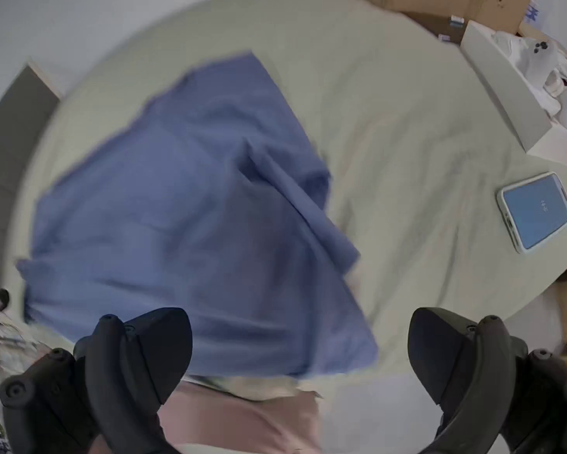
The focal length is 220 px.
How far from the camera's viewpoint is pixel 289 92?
23.6cm

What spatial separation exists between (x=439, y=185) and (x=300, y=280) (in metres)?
0.159

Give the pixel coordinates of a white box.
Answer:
[510, 93]

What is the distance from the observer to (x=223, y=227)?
198 mm

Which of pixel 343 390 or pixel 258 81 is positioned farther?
pixel 258 81

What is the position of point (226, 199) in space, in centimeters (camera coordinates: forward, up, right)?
(20.4, 2.5, -5.4)

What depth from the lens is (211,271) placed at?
0.190m

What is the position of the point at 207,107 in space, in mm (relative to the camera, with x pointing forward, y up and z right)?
(253, 156, -103)

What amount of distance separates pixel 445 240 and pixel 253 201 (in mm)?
180

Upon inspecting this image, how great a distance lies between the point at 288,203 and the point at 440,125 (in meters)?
0.198

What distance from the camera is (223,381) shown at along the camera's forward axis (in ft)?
0.541

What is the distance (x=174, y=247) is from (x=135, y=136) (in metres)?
0.198

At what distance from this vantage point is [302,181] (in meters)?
0.197

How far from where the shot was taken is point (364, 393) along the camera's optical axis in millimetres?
158

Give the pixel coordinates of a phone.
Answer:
(534, 212)

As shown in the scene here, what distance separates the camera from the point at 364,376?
0.524 ft

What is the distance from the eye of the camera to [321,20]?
0.969 feet

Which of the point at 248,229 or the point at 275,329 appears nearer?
the point at 275,329

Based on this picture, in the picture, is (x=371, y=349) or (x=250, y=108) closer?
(x=371, y=349)
